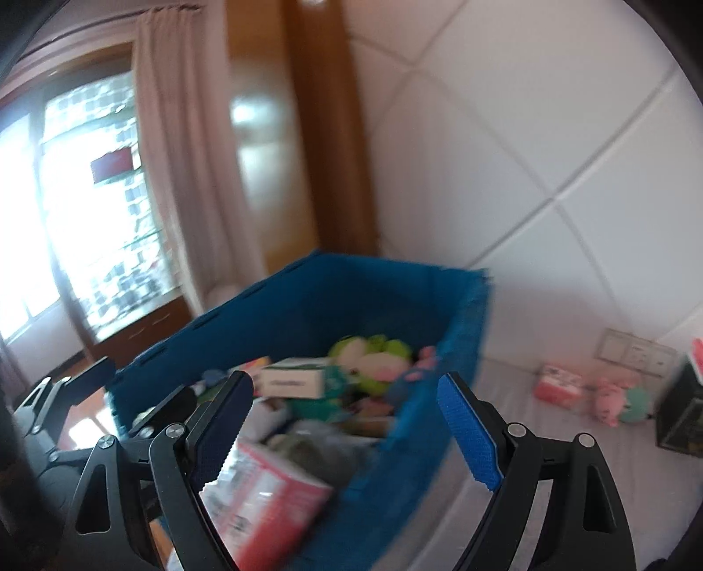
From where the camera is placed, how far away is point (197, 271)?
1.154 meters

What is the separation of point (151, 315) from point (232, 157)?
903 millimetres

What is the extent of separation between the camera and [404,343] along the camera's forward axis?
612mm

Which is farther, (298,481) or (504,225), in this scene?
(504,225)

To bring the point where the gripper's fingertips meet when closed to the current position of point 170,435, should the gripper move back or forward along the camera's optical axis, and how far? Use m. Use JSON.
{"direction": "back", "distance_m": 0.061}

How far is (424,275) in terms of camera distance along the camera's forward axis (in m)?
0.520

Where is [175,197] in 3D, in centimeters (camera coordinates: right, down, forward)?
(-74.3, -45.6, 94.9)

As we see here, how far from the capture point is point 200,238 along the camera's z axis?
3.907 feet

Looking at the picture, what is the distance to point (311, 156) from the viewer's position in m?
0.584

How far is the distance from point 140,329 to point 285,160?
1176 millimetres

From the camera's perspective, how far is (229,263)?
1.381 m

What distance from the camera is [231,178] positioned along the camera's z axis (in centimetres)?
111.7

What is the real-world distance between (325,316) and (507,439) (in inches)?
23.49

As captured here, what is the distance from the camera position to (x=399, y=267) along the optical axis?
54.7 cm

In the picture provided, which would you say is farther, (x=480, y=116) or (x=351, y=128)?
(x=351, y=128)

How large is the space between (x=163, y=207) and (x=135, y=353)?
0.780 meters

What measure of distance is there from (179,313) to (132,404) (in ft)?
3.736

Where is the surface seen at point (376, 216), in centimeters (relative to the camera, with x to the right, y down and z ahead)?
(8.0, -21.7, 66.1)

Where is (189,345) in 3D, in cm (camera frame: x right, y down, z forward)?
(-26.2, 7.4, 39.7)

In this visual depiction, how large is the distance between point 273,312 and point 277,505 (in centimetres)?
43.8

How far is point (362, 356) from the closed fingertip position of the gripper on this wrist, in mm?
505

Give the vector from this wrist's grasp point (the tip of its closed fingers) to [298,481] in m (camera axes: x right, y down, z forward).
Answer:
(-0.030, 0.075, 0.011)

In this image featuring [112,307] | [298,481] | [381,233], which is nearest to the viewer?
[298,481]

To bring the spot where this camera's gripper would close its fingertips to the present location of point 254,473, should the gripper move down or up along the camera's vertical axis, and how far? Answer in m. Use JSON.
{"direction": "down", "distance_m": 0.075}

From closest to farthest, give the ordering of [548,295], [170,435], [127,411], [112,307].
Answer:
[170,435], [127,411], [548,295], [112,307]

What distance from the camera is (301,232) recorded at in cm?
69.9

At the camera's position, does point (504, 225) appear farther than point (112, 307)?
No
